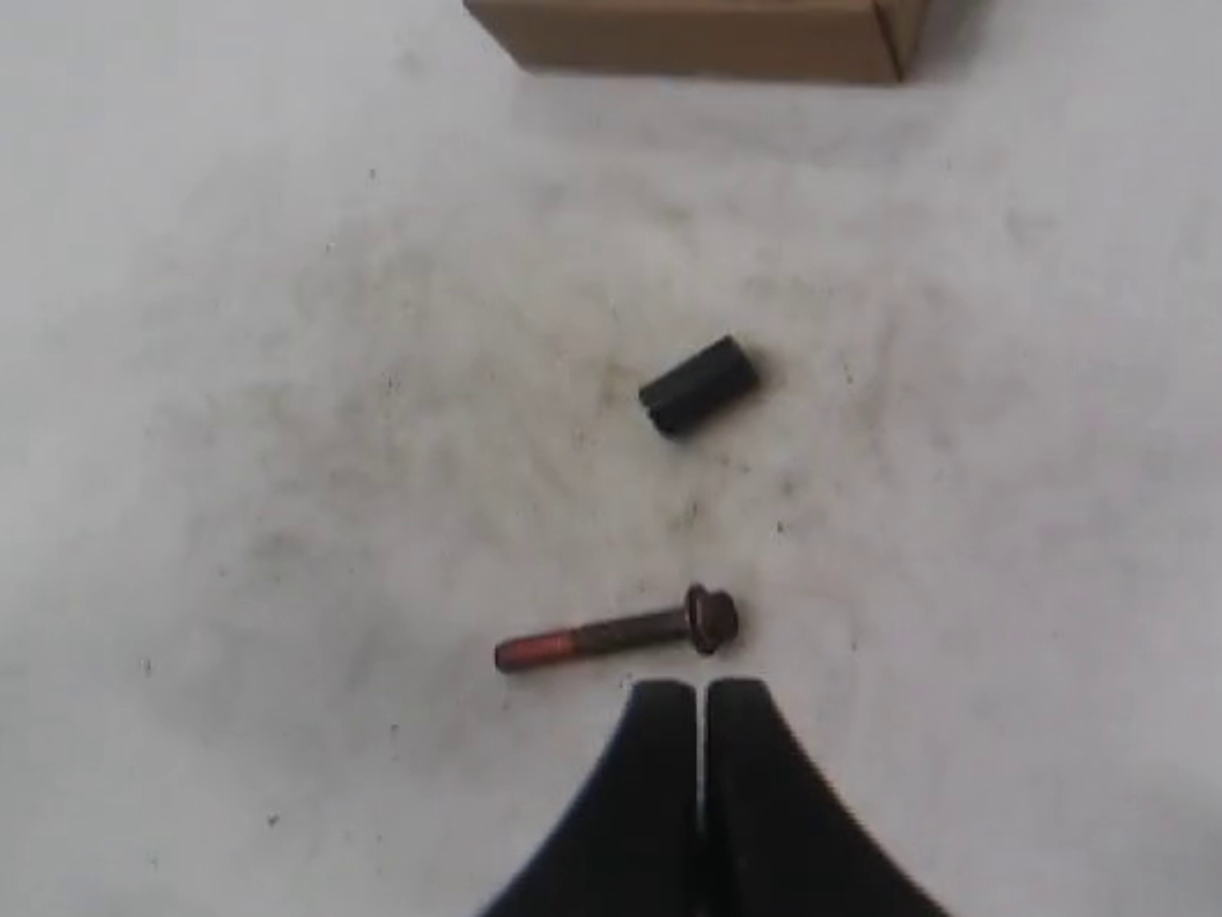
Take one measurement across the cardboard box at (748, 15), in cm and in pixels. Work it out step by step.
Real size ≈ 15.5 cm
Endpoints: (473, 15), (922, 15)
Size in pixels = 922 − 473 = 449 px
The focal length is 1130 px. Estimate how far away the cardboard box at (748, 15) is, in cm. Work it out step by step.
Depth = focal length × real size ÷ size in pixels = 1130 × 15.5 ÷ 449 = 39.0 cm
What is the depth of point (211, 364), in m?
0.422
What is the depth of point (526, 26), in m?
0.396
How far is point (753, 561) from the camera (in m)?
0.324
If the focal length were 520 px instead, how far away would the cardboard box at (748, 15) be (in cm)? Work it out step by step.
Depth = focal length × real size ÷ size in pixels = 520 × 15.5 ÷ 449 = 18.0 cm
